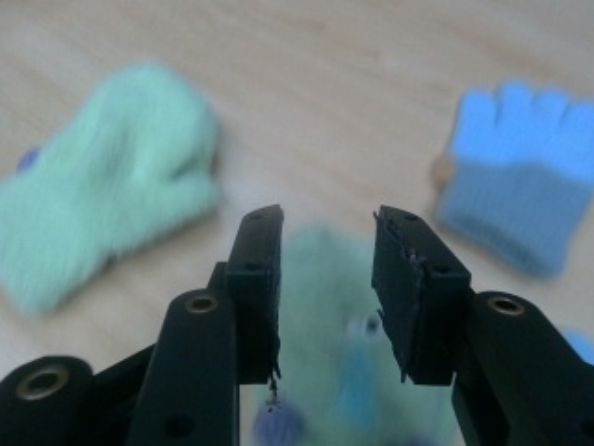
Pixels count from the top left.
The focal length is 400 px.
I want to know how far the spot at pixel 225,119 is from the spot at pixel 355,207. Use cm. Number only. 8.2
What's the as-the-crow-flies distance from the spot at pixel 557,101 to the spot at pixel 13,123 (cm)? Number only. 29.4
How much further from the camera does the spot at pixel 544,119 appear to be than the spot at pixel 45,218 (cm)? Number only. 6.9
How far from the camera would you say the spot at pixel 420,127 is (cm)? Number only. 22.3
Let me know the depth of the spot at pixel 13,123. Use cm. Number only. 19.6
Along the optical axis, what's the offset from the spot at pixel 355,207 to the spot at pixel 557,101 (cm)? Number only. 4.1
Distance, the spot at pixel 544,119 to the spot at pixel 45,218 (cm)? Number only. 24.9
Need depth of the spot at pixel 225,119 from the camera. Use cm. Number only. 21.1
